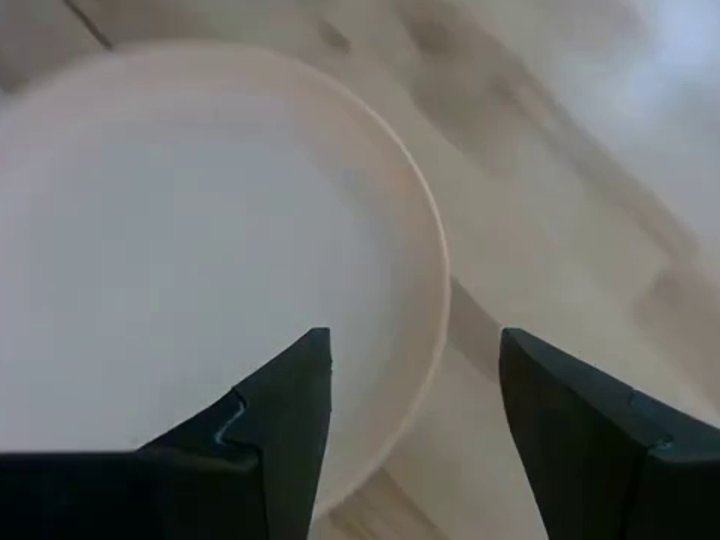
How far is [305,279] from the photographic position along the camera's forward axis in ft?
0.650

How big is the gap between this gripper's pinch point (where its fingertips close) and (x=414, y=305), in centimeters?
9.1

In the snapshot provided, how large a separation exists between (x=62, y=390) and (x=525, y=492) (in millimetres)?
175

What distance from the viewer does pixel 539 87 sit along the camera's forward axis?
23.0cm

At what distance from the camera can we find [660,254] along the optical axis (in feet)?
0.699

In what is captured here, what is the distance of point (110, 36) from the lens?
0.720 feet

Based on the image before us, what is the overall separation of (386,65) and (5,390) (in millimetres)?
200

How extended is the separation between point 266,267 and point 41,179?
0.306ft

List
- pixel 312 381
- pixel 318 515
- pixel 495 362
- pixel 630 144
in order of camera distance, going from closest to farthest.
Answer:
pixel 312 381 → pixel 318 515 → pixel 495 362 → pixel 630 144

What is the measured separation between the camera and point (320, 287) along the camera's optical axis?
198 millimetres

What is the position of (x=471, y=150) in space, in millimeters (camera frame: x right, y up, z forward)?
(51, 54, 219)

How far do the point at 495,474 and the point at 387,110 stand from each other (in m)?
0.160

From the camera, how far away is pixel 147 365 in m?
0.184

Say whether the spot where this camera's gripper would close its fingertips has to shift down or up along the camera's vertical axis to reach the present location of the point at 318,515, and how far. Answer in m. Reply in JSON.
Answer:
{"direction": "down", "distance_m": 0.068}

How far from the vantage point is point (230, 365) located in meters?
0.187

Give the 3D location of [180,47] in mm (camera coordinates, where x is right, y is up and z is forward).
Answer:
(-72, 90, 200)

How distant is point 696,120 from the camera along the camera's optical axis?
0.763ft

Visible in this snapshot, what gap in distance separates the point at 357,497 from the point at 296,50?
192 millimetres

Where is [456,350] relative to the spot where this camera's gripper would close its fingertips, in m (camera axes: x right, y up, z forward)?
(0.023, -0.015, 0.088)

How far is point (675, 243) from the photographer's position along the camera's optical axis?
0.215 m

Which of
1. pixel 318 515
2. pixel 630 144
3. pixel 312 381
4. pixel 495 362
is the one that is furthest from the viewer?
pixel 630 144

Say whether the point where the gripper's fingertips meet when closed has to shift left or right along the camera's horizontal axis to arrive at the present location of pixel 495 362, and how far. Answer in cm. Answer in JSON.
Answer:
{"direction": "right", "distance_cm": 3.9}

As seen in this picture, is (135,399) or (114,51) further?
(114,51)

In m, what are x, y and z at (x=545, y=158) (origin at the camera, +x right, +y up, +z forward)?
(0.086, 0.052, 0.221)

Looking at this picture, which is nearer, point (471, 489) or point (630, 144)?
point (471, 489)

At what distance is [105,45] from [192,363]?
0.478 ft

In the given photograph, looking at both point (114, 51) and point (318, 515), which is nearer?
point (318, 515)
